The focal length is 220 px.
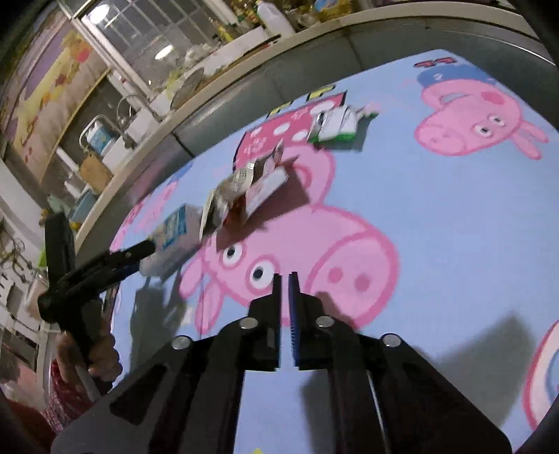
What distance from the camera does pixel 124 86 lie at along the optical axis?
2.599 feet

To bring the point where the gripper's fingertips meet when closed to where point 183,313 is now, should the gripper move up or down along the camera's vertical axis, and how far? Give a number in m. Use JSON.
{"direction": "down", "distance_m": 0.053}

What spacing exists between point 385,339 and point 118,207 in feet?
3.18

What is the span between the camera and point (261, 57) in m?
0.55

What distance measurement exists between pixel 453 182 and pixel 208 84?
2.452ft

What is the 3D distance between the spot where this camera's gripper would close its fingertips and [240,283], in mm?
64

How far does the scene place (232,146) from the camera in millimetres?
380

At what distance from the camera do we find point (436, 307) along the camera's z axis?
0.09 meters

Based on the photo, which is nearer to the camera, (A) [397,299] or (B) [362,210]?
(A) [397,299]

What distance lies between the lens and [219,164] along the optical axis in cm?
35.7

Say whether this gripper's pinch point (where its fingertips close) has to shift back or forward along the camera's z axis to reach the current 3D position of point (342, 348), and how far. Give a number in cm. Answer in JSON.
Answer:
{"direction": "back", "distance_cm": 6.6}

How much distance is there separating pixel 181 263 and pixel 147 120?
1145 millimetres

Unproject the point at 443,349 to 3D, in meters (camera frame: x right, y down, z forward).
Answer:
(0.087, 0.065, 0.078)

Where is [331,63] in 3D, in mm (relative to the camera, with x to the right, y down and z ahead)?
(184, -622, 620)

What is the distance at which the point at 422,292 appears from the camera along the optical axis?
3.99 inches

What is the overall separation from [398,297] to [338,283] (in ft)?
0.14

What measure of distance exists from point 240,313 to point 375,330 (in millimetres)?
104

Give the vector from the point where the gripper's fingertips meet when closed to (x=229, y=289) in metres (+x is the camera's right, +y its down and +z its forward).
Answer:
(-0.048, 0.018, 0.054)

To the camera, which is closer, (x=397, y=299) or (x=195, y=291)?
(x=397, y=299)

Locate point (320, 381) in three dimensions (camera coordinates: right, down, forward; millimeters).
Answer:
(23, 92, 106)

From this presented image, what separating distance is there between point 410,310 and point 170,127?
0.79 meters

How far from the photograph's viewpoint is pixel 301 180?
210mm

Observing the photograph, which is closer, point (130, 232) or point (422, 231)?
point (422, 231)

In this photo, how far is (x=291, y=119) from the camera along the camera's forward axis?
308 millimetres

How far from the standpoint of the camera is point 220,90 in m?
0.59

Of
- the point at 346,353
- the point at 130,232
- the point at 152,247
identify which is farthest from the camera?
the point at 130,232

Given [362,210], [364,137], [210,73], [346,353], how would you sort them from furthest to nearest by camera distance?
1. [210,73]
2. [364,137]
3. [362,210]
4. [346,353]
